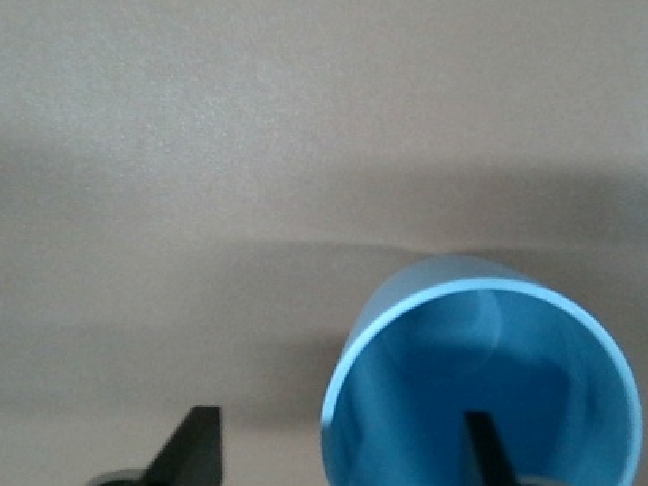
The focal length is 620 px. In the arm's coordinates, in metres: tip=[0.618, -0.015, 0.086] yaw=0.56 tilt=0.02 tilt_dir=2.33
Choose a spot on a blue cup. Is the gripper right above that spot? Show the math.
Blue cup: pixel (460, 333)
Where the gripper would land: (340, 460)
Offset right in the picture ≈ 0.044 m
Offset up in the picture ≈ 0.011 m
Picture right, in the arm's axes = (cos(yaw), sin(yaw)) = (cos(0.56), sin(0.56)) = (0.847, 0.531)
Picture up, in the arm's axes = (-sin(yaw), cos(yaw)) = (-0.531, 0.847)
Move = offset right * picture right + offset up * picture up = 0.044 * (0.847, 0.531) + 0.011 * (-0.531, 0.847) = (0.031, 0.033) m
New position = tip + move = (0.618, -0.015) + (0.031, 0.033) = (0.649, 0.018) m
Distance to move = sqrt(0.031^2 + 0.033^2) = 0.045 m
Lined up (within 0.02 m)? 0.045 >= 0.02, so no
